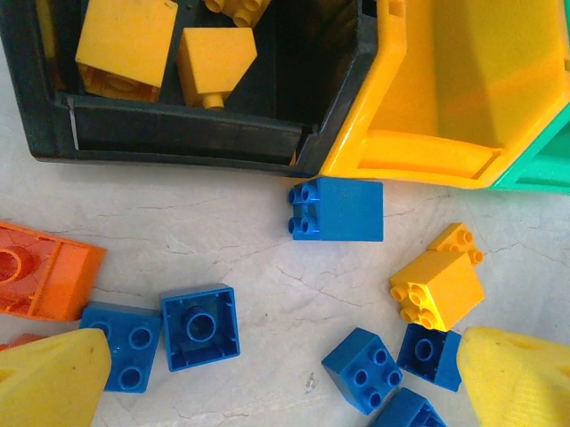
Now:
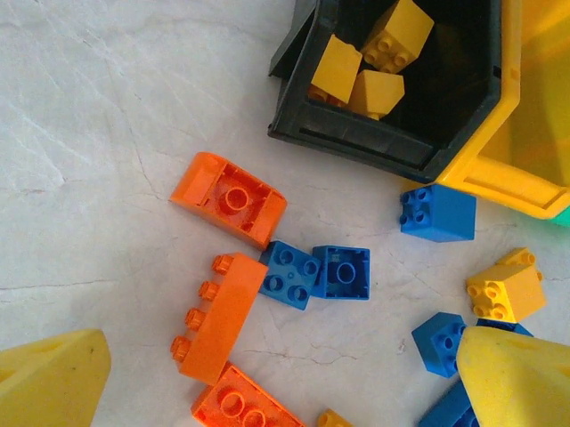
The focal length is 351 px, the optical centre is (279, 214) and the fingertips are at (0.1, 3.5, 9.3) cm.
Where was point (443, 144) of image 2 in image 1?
[315, 125]
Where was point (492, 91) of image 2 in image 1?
[362, 41]
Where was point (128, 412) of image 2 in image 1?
out of view
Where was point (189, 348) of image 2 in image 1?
out of view
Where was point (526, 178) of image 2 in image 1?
[445, 146]
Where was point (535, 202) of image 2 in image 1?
[463, 172]
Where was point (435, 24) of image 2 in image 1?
out of view
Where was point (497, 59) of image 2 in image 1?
out of view
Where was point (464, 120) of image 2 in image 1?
[337, 87]
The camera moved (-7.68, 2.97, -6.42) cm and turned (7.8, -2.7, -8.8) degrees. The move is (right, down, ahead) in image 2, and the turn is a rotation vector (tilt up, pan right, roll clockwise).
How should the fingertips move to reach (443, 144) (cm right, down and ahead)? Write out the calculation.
Match in image 1: (315, 125)
Lens distortion: small
Corrected for the turn = (315, 125) rotated by (-7.8, 2.7, 8.8) degrees = (340, 181)
Shift in x = 340 - 443 = -103 px
Pixels from centre = 340 - 279 = 61 px
Depth = (focal length × move right - pixels from centre × move ahead) / shift = (351 × (-7.68) - 61 × (-6.42)) / (-103) = (-2695.68 - (-391.62)) / (-103) = -2304.06 / (-103) = 22.4 cm
Right of the camera = (x - centre x) × depth / focal length = (443 - 279) × 22.4 / 351 = 10.5 cm
Down from the camera = (y - centre y) × depth / focal length = (144 - 214) × 22.4 / 351 = -4.5 cm
From the fingertips = (right, down, depth) - fingertips = (10.5, -4.5, 22.4) - (0.1, 3.5, 9.3) = (10.4, -8.0, 13.1) cm
Between the fingers? no
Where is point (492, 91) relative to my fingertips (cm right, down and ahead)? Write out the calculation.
Match in image 1: (362, 41)
Lens distortion: small
Corrected for the turn = (362, 41) rotated by (-7.8, 2.7, 8.8) degrees = (396, 110)
Shift in x = 396 - 492 = -96 px
Pixels from centre = 396 - 279 = 117 px
Depth = (focal length × move right - pixels from centre × move ahead) / shift = (351 × (-7.68) - 117 × (-6.42)) / (-96) = (-2695.68 - (-751.14)) / (-96) = -1944.54 / (-96) = 20.3 cm
Right of the camera ≈ 12.4 cm
Down from the camera ≈ -7.3 cm
From the fingertips = (right, down, depth) - fingertips = (12.4, -7.3, 20.3) - (0.1, 3.5, 9.3) = (12.3, -10.8, 11.0) cm
Between the fingers? no
